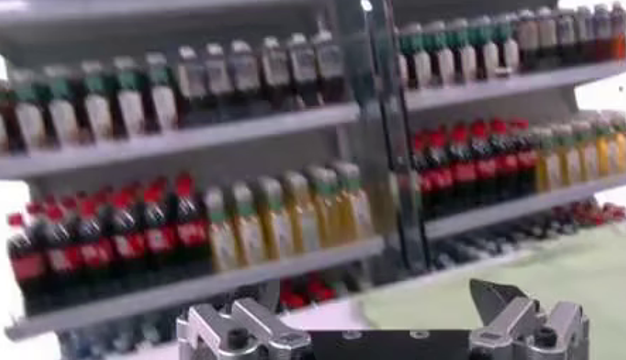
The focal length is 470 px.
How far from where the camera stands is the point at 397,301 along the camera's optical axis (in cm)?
51.1

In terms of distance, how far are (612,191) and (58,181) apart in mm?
1166

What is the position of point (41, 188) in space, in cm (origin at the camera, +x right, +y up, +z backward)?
(-55.1, -1.7, -98.9)

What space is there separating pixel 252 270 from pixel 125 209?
242 mm

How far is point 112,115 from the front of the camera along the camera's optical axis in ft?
2.74

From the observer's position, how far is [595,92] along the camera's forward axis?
4.679 ft

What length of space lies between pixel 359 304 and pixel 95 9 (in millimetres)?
678

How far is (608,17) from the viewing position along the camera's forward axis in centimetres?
102.8

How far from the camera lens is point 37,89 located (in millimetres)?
805

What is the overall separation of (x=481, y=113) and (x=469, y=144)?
0.27m

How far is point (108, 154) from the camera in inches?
30.85

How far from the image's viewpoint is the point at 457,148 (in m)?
0.93

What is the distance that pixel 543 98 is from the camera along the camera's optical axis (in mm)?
1248

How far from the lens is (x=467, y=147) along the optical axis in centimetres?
93.6

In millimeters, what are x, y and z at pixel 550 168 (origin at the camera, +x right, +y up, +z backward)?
(508, 24, -957)

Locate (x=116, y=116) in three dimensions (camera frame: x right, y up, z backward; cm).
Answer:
(-34.0, 11.1, -83.6)
